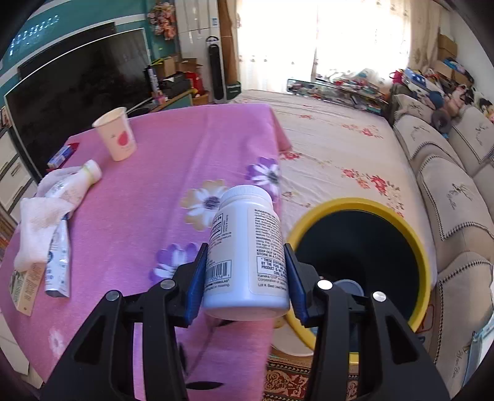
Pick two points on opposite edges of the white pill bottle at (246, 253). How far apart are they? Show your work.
Physical size ~ 4.1 cm
Edges: (207, 253), (284, 253)
Size in the image = 284 - 207 = 77 px
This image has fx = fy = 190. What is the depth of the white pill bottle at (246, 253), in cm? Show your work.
Depth = focal length * physical size / size in the image = 190 * 4.1 / 77 = 10.1 cm
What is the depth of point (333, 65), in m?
1.800
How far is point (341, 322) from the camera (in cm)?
5.2
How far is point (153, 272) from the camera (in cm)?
15.8
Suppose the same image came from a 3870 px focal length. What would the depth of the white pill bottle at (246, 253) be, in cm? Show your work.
Depth = focal length * physical size / size in the image = 3870 * 4.1 / 77 = 206.1 cm
